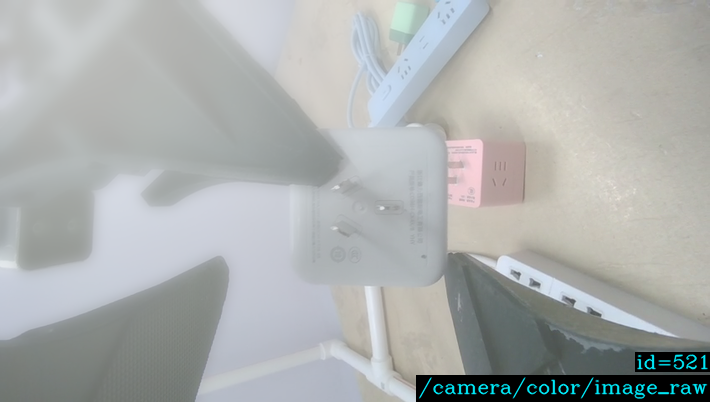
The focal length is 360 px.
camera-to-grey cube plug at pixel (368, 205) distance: 12.5 cm
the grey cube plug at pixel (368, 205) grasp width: 5.5 cm
